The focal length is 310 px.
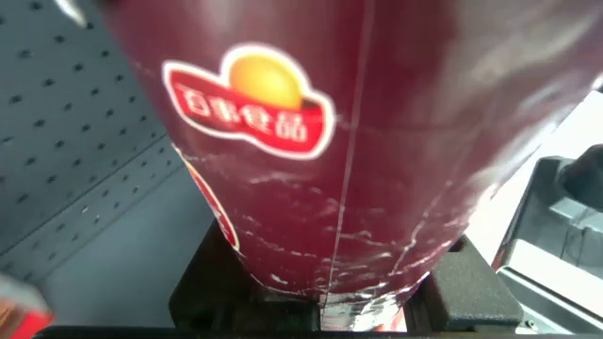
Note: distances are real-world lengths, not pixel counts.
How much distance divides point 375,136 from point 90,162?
0.328 metres

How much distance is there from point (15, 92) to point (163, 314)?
0.702 ft

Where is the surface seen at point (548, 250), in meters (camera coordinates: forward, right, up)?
(0.411, 0.331, -0.107)

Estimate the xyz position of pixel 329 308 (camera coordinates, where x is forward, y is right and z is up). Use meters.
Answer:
(0.072, 0.006, -0.032)

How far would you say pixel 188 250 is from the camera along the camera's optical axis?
0.321 meters

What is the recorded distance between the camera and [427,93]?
0.031 m

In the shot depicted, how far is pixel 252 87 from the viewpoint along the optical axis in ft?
0.106

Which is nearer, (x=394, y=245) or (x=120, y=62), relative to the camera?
(x=394, y=245)

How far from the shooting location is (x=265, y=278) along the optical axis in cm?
6.6

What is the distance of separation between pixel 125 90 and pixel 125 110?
19 millimetres

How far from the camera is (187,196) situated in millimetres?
362

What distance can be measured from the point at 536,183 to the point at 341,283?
21.83 inches

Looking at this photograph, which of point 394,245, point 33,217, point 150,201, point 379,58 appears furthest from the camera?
point 150,201

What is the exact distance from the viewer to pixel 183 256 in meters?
0.317

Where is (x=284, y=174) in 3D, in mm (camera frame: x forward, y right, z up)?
(40, -2, 0)

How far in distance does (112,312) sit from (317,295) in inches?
11.77

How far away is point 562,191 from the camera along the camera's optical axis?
45.1 centimetres

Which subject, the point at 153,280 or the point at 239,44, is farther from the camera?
the point at 153,280

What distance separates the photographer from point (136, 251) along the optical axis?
1.047 feet

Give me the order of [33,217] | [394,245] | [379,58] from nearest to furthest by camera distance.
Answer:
[379,58] → [394,245] → [33,217]

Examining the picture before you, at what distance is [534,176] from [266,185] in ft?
1.914

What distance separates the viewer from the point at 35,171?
0.254 metres
